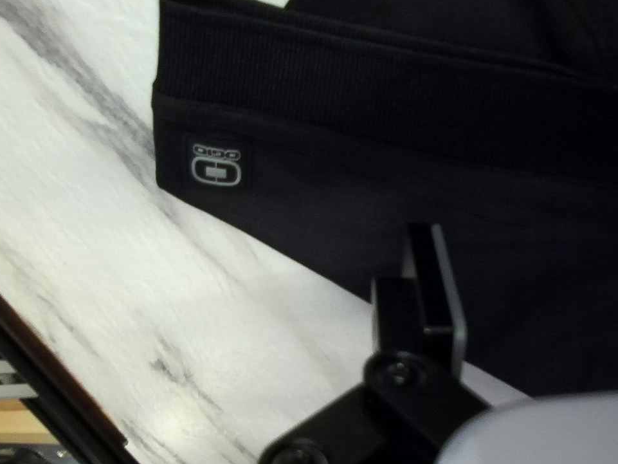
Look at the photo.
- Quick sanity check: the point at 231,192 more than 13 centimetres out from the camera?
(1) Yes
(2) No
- (1)
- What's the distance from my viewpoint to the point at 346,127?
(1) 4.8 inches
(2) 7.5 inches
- (2)
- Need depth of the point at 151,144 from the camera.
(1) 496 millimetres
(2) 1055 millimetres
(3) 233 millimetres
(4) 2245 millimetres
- (3)
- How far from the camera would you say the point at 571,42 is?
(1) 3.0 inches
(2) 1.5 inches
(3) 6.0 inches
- (3)
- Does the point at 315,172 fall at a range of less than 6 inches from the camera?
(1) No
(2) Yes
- (1)
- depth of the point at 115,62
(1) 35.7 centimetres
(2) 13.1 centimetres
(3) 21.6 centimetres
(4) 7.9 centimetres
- (3)
